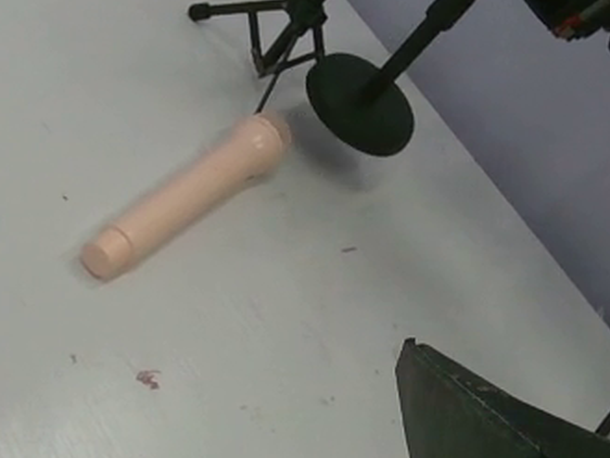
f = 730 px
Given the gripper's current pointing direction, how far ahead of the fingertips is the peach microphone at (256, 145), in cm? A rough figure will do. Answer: 37 centimeters more.
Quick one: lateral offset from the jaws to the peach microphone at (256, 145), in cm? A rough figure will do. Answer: 3 centimeters to the right, approximately.
